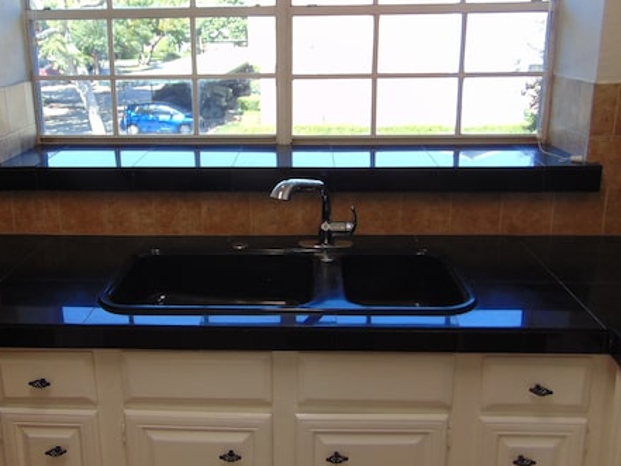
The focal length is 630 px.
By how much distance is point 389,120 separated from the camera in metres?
2.08

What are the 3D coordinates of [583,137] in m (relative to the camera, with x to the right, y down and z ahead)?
(0.77, -0.27, 1.85)

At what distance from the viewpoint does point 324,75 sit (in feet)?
6.63

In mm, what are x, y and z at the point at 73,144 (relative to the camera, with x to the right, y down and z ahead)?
(-798, -299, 2067)

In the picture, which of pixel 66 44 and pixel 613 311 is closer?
pixel 613 311

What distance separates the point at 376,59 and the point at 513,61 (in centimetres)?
43

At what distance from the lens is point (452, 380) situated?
1.47 metres

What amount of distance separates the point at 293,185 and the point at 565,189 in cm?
78

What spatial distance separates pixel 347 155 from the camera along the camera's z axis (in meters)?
1.95

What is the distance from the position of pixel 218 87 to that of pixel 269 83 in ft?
0.55

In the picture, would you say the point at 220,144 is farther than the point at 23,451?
Yes

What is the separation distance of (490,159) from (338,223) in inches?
20.2

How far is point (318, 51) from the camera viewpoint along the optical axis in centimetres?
200

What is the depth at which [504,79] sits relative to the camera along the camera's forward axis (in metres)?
2.04

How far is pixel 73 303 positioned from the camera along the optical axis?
4.84 feet

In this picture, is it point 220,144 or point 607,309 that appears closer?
point 607,309

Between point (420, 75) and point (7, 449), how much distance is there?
1.57m

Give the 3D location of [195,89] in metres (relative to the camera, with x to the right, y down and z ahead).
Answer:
(-0.38, -0.47, 2.04)

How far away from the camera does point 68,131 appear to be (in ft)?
6.80

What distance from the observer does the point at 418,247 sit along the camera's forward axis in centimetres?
184

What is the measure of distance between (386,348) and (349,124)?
0.91 meters
